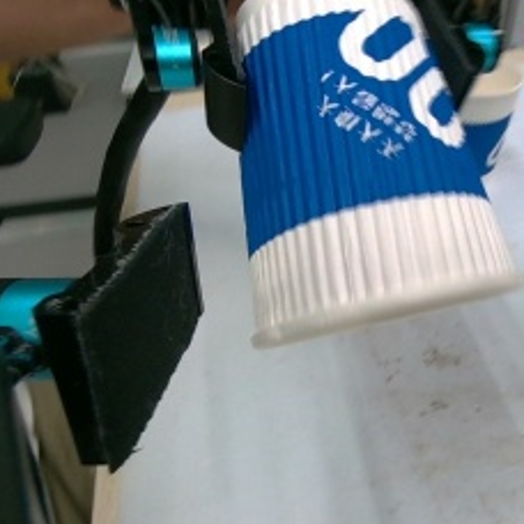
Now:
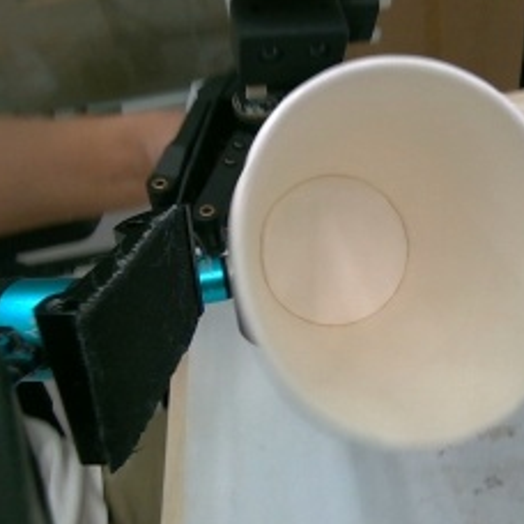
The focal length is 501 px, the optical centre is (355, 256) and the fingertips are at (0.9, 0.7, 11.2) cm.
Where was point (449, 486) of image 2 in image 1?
[396, 408]
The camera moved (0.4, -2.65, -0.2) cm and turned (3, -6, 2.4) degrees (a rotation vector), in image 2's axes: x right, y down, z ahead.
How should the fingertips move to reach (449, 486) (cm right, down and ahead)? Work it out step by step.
Match in image 1: (396, 408)
Lens distortion: small
Without the rotation = (396, 408) rotated by (-3, 6, -2.4) degrees = (458, 437)
Parallax in y = 437 - 486 = -49 px
Pixels from centre = 437 - 256 = 181 px
Depth = (focal length * move down - pixels from centre * move ahead) / parallax = (501 * (-2.65) - 181 * (-0.2)) / (-49) = (-1327.65 - (-36.2)) / (-49) = -1291.45 / (-49) = 26.4 cm
Right of the camera = (x - centre x) * depth / focal length = (449 - 355) * 26.4 / 501 = 5.0 cm
Down from the camera = (y - centre y) * depth / focal length = (486 - 256) * 26.4 / 501 = 12.1 cm
From the fingertips = (right, down, depth) - fingertips = (5.0, 12.1, 26.4) - (0.9, 0.7, 11.2) = (4.1, 11.4, 15.2) cm
Between the fingers? no
